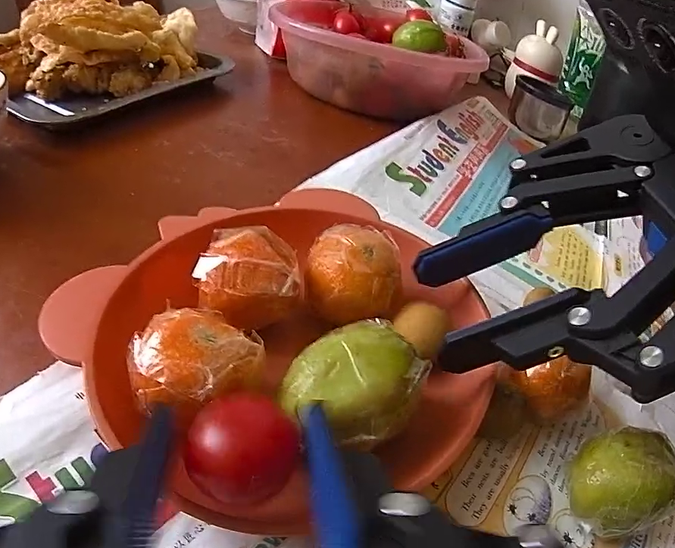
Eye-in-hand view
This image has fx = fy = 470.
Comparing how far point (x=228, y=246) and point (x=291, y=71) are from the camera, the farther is point (x=291, y=71).
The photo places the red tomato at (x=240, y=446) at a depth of 3.9 inches.
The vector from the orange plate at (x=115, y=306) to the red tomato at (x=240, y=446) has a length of 3.2 inches.
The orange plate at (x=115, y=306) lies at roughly 5.9 inches from the camera.
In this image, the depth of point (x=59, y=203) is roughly 9.0 inches.
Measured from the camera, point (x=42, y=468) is 4.6 inches away.
